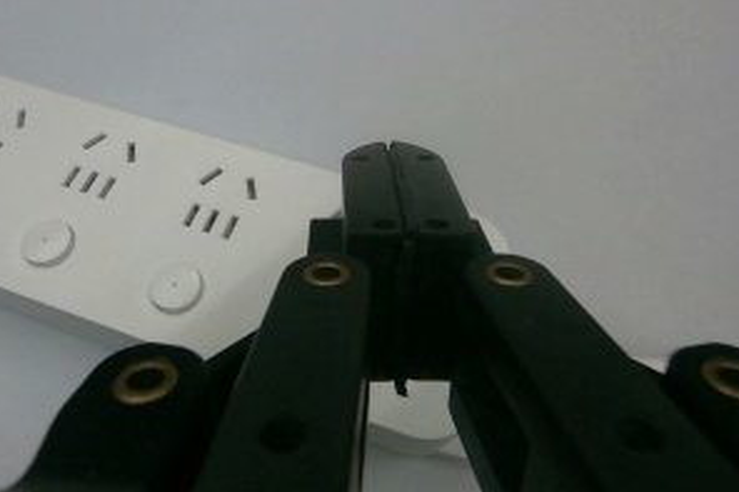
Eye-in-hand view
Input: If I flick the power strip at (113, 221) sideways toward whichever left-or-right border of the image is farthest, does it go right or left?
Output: right
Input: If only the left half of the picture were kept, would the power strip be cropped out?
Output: no
